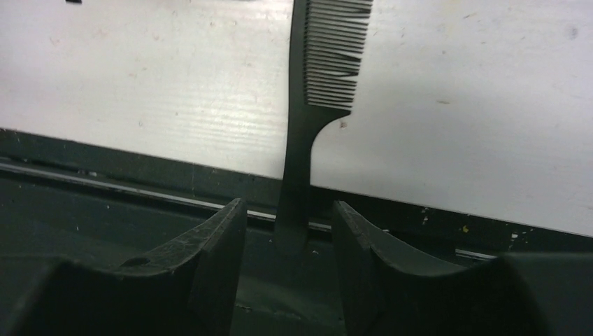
Straight-line range from the fingertips to the comb at x=330, y=21: 3.6 in.
